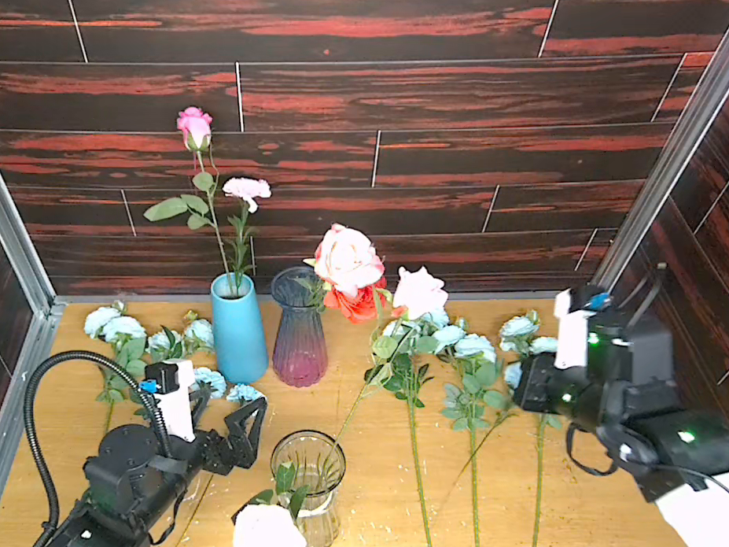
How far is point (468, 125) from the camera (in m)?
0.940
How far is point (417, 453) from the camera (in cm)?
99.4
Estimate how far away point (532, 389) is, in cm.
64.0
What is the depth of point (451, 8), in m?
0.808
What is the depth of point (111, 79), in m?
0.891
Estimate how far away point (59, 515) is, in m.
0.614
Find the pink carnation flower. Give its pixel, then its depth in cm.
(252, 189), 90.4 cm
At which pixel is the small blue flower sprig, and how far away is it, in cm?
(134, 347), 109.3 cm
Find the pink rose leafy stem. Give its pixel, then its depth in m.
(343, 256), 0.672 m
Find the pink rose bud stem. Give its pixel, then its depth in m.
(195, 123), 0.861 m
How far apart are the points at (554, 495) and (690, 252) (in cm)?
46.7
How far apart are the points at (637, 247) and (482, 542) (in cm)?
66.5
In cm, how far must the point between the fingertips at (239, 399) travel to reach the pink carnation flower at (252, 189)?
35.4
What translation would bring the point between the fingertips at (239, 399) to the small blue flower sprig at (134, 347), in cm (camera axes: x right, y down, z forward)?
-23.1, -7.1, 34.7
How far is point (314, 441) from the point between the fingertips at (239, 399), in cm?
12.1
